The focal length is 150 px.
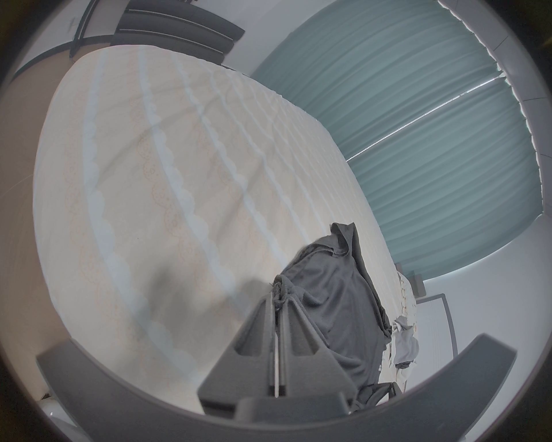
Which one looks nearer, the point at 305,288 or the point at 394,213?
the point at 305,288

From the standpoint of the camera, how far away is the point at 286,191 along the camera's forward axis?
0.258 m

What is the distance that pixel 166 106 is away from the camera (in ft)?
0.450

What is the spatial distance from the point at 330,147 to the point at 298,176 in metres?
0.683

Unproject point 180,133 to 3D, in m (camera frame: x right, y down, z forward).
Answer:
(-0.115, -0.107, 0.148)

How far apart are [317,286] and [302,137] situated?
463 millimetres

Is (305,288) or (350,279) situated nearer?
(305,288)

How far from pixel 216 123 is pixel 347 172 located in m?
0.897

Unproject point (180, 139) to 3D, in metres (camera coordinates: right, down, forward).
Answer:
(-0.112, -0.096, 0.145)

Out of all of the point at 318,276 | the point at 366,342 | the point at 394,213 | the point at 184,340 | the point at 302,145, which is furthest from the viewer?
the point at 394,213

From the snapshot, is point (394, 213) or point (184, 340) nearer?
point (184, 340)

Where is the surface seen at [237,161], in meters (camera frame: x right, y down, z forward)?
(-0.053, -0.083, 0.198)

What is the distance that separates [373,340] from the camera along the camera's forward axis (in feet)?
0.931

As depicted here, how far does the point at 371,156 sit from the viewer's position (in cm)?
123.3

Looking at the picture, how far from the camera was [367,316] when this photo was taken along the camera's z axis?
0.315m

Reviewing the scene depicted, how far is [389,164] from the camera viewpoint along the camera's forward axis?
1.160 meters

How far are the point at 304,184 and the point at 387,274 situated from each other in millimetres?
835

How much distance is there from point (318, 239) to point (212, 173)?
20.4 centimetres

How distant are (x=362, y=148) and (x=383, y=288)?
1.288m

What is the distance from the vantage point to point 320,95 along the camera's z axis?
1244 millimetres

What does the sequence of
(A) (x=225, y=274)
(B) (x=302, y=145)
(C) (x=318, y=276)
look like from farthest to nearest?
(B) (x=302, y=145) → (C) (x=318, y=276) → (A) (x=225, y=274)

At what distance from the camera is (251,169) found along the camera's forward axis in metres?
0.211

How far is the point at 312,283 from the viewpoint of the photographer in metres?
0.204
